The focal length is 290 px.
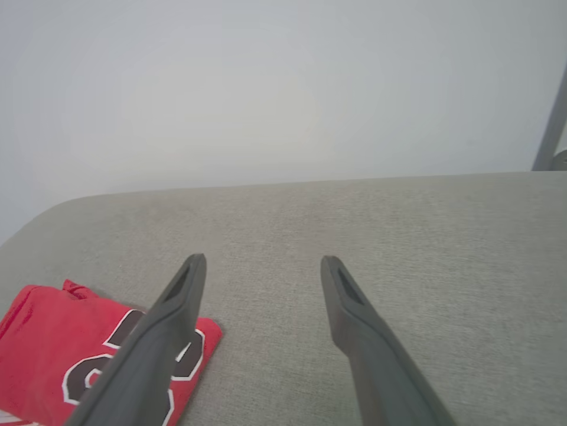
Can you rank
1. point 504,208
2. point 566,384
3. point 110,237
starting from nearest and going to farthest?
1. point 566,384
2. point 504,208
3. point 110,237

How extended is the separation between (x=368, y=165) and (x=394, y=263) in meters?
0.321

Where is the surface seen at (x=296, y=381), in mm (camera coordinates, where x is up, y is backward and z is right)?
(-124, -217, 9)

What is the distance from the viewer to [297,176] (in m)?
0.610

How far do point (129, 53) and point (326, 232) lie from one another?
0.497 metres

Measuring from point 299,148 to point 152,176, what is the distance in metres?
0.372

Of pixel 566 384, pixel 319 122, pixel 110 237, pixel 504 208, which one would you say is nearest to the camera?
pixel 566 384

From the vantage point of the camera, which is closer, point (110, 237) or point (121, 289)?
point (121, 289)

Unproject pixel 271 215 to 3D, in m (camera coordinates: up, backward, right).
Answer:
(-0.003, -0.376, -0.016)

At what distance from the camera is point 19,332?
246 mm

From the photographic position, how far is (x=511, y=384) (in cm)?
19.4

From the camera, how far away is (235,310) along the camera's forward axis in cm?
27.1

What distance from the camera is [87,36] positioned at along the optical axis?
51.0 cm

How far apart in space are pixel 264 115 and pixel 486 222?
38.8 cm

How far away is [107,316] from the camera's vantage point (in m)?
0.241

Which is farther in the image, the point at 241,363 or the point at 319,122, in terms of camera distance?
the point at 319,122

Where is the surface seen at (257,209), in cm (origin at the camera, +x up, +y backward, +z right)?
(0.5, -39.3, -3.5)

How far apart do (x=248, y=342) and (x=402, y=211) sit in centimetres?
21.3

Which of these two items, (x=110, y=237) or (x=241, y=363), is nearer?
(x=241, y=363)

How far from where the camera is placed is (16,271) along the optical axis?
42.9cm

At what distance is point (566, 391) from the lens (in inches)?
7.28

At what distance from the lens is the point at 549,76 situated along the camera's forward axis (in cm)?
42.6

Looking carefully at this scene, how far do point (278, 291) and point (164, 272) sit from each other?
0.470 ft
